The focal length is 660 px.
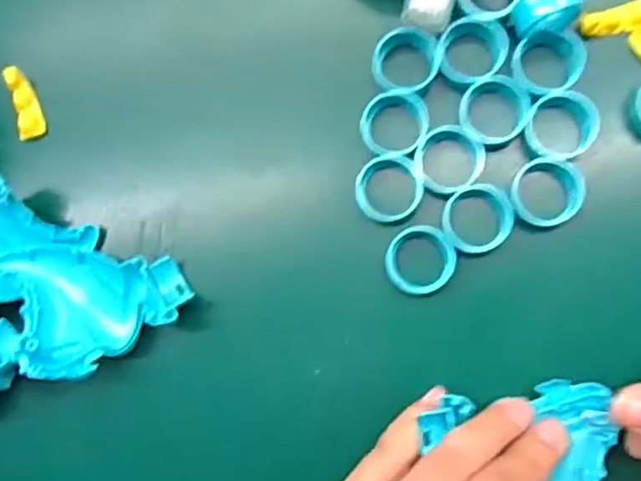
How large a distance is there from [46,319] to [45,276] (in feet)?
0.063

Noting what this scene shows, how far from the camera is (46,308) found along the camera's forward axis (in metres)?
0.267

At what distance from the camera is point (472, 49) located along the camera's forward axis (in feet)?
0.929

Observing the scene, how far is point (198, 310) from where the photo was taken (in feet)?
0.939

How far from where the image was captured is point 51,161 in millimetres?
302

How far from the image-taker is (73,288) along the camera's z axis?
275 mm

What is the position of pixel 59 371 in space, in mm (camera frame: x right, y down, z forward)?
(-99, 50, 252)

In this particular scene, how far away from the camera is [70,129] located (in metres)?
0.304

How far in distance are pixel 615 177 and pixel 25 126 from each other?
24.8 cm

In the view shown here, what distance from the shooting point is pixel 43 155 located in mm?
300

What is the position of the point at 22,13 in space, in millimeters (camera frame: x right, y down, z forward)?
(-132, -100, 299)

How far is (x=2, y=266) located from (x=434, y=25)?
196 mm

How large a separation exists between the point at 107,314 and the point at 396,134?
14.1cm

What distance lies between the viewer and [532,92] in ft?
0.836

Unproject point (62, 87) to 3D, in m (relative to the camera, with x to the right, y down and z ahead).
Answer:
(-0.116, -0.068, 0.302)

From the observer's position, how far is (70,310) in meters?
0.271
